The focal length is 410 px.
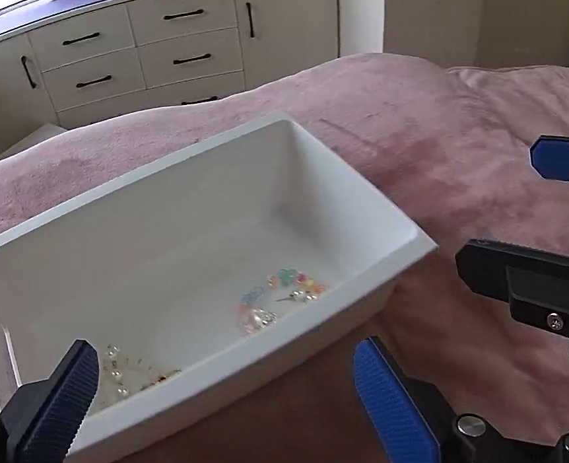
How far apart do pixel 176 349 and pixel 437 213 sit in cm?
25.9

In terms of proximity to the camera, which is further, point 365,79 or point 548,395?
point 365,79

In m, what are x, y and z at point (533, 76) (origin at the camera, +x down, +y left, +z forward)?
(-0.317, -0.530, 0.687)

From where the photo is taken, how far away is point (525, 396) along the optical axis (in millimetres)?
258

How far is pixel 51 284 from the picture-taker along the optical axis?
29.9 cm

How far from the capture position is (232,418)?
269mm

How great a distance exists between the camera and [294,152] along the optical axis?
35.9cm

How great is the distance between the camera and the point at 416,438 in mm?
81

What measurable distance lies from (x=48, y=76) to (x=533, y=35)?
1827 mm

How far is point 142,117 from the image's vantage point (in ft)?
1.627

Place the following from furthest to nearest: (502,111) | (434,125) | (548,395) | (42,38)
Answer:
(42,38), (502,111), (434,125), (548,395)

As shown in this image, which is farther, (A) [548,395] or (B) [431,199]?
(B) [431,199]

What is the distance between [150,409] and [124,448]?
0.076 m

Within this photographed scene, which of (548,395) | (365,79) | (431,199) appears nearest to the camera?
(548,395)

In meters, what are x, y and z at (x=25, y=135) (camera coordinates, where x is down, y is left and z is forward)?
(-0.375, 0.968, 1.281)

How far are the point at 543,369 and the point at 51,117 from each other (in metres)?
1.554

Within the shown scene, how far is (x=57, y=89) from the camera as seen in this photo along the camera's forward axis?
1211mm

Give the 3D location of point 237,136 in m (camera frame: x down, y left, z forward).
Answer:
(-0.078, 0.037, 0.326)

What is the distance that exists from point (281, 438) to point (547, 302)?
0.224 m

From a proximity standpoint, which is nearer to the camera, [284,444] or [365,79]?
[284,444]

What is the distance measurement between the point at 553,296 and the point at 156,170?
0.911 ft

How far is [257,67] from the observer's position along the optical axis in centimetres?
139.0

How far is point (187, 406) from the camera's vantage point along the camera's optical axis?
22.5 cm
